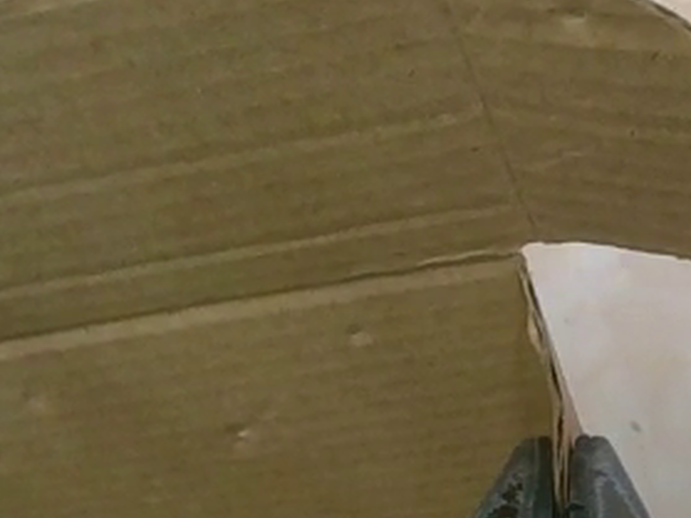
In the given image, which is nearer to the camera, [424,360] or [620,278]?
[424,360]

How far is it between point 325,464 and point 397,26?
0.253ft

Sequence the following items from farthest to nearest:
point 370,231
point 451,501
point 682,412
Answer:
point 682,412 → point 451,501 → point 370,231

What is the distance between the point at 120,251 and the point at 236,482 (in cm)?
4.8

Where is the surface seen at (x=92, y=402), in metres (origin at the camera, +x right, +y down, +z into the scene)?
(-0.034, 0.020, 0.161)

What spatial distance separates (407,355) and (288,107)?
4.1 cm

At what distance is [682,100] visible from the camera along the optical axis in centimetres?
11.1

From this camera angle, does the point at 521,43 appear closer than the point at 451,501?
Yes

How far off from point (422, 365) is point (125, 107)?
5.1 cm

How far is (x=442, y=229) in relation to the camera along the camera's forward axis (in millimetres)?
130

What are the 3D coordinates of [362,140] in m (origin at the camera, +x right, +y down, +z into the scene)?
(0.002, -0.013, 0.122)

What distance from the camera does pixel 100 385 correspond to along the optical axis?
158 mm

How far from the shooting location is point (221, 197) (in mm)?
131

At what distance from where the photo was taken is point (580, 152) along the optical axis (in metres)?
0.118

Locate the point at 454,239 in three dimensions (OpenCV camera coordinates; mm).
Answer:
(13, -2, 131)

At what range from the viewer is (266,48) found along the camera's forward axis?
116 millimetres

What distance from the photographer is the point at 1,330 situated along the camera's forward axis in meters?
0.153

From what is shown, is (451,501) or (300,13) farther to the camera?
(451,501)

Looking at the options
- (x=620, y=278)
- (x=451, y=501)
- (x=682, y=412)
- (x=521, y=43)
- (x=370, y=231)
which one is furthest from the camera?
(x=620, y=278)

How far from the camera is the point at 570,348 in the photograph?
27.4cm

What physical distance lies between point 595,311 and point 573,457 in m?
0.152

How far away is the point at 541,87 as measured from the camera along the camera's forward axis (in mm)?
113
